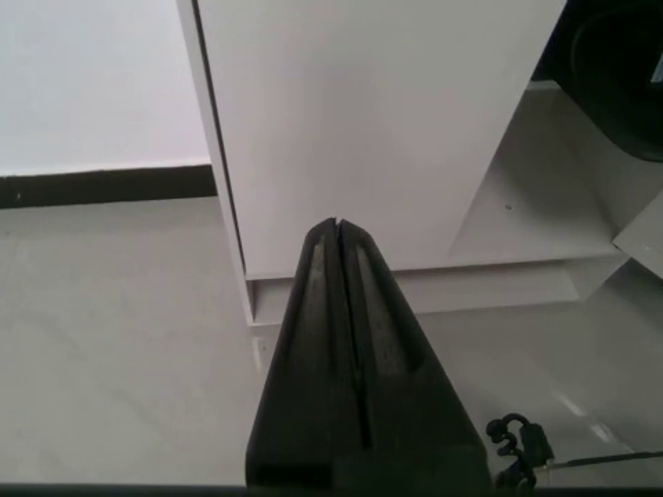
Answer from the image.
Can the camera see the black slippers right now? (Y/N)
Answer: N.
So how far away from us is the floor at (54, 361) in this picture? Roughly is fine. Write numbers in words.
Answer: Fifty-two centimetres.
